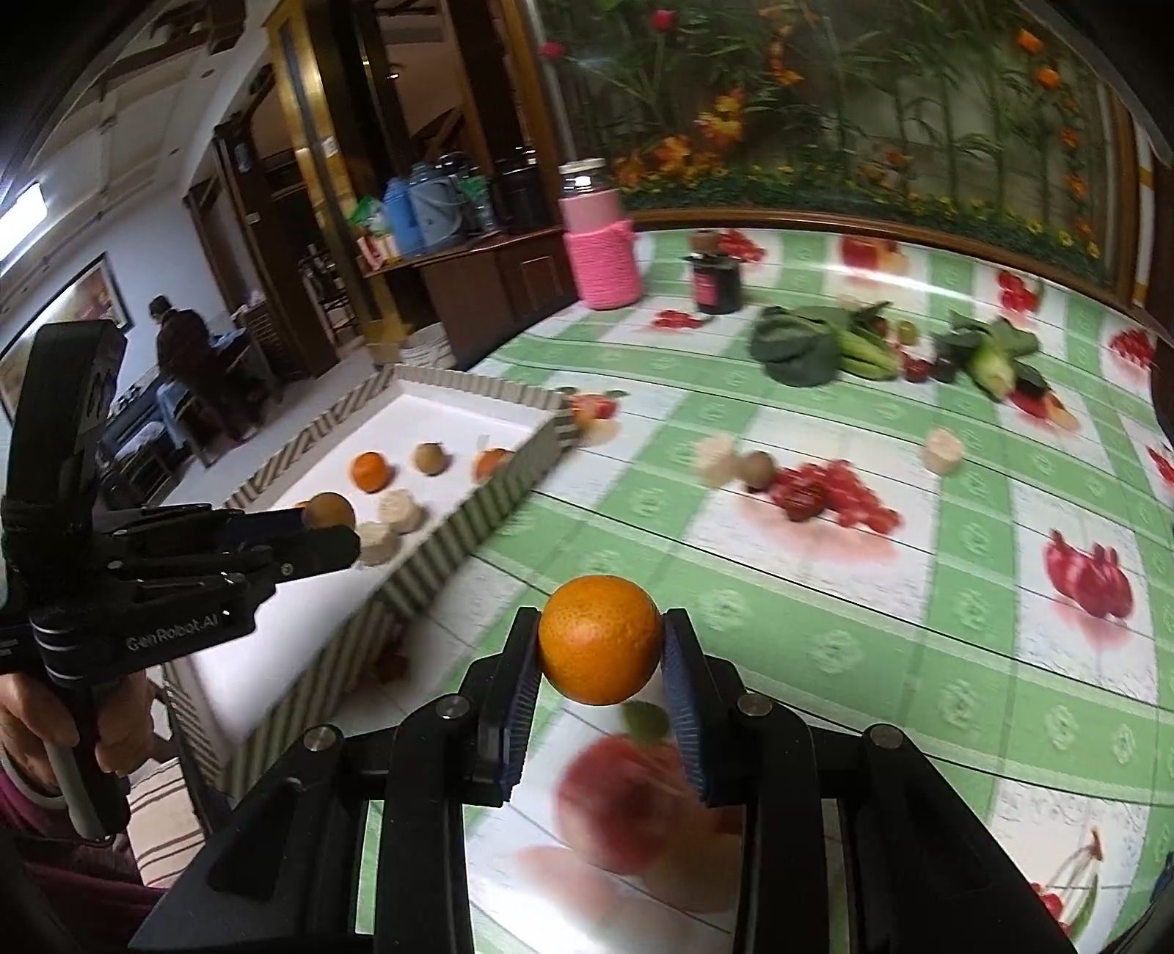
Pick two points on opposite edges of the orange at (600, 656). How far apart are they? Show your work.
Actual span ≈ 3.3 cm
Edge pixels: (600, 574), (600, 706)
Span in pixels = 706 - 574 = 132 px
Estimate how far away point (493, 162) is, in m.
1.231
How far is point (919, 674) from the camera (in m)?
0.154
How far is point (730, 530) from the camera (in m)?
0.239
